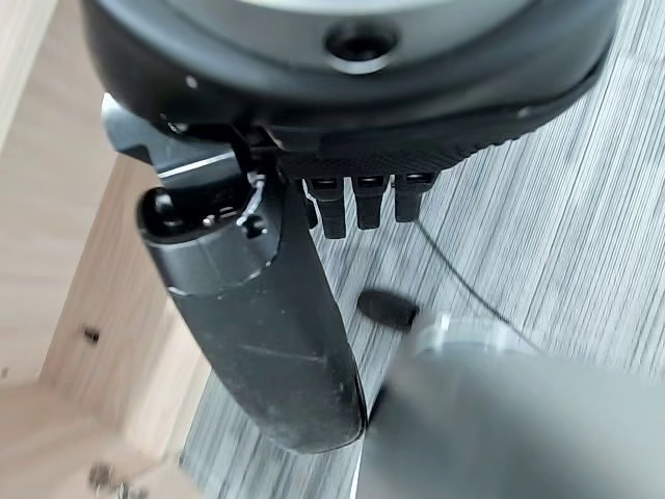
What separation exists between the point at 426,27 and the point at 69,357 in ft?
2.41

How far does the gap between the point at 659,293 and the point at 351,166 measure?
65.8 cm

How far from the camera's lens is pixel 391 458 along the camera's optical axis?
0.421ft

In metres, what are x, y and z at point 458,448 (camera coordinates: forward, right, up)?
(0.119, 0.048, -0.072)

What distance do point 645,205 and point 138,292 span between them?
0.84 meters

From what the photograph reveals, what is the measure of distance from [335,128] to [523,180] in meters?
0.60

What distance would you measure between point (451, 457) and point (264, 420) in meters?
0.07

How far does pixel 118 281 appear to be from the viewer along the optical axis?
1.795 feet

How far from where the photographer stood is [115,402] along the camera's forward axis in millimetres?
531

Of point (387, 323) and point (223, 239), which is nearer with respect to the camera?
point (223, 239)

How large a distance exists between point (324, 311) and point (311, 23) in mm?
65

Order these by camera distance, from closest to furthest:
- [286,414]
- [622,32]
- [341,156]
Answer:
[341,156] → [286,414] → [622,32]

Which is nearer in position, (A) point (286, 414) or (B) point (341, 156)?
(B) point (341, 156)

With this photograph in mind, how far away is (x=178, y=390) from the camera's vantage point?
1.690 ft

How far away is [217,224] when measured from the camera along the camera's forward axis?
2.52 inches

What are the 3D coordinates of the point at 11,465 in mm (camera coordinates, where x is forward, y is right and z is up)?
(404, -425, -275)

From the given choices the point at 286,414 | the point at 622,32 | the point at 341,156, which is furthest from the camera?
the point at 622,32

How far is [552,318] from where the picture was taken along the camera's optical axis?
0.52 metres

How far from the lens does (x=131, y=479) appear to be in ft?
1.60

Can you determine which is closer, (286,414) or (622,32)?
(286,414)

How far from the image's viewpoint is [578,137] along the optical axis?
525 mm

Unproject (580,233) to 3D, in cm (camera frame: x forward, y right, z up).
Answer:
(51.4, 40.8, 4.2)

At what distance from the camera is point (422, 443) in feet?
0.42
